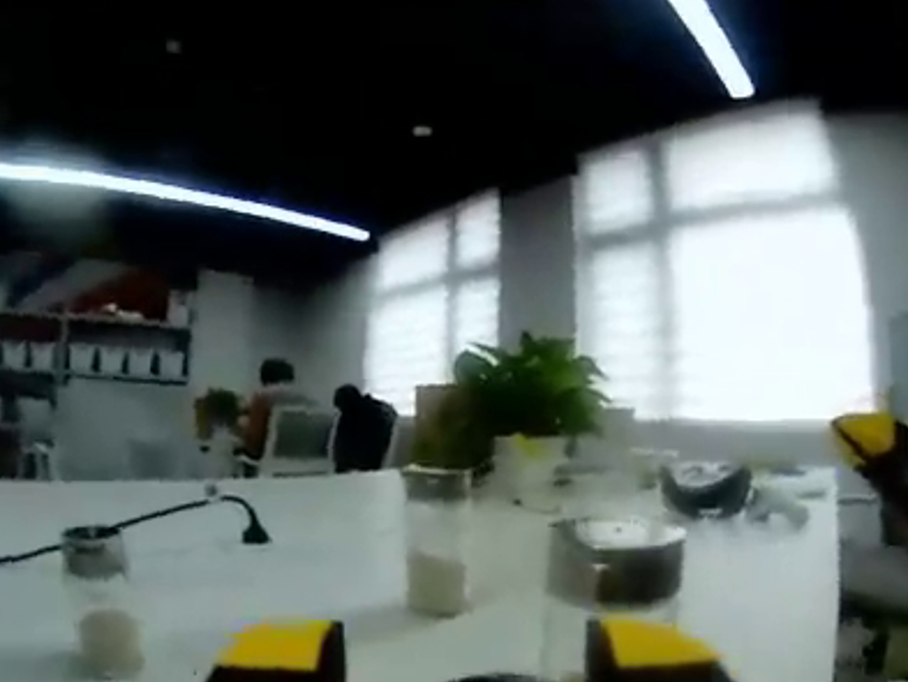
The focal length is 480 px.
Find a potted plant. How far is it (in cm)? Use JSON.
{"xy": [530, 398], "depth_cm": 106.2}
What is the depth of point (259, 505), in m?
0.81
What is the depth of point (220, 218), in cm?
420.4
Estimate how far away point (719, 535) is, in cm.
63.5
